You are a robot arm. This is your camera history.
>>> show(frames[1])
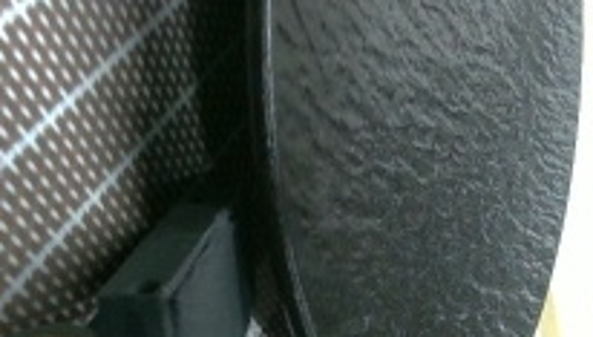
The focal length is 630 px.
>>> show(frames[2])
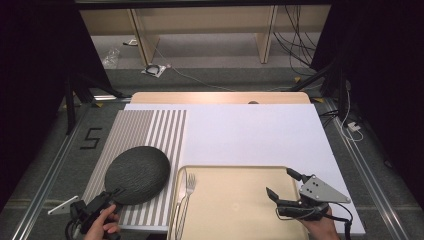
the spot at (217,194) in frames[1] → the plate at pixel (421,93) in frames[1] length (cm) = 6.6
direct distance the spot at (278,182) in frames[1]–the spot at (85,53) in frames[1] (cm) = 3.4
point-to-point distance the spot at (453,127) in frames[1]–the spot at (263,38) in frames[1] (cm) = 10.4
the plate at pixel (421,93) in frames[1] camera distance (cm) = 14.3
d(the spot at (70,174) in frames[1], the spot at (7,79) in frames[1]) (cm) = 1.5
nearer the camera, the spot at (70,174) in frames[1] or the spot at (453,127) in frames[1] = spot at (70,174) in frames[1]
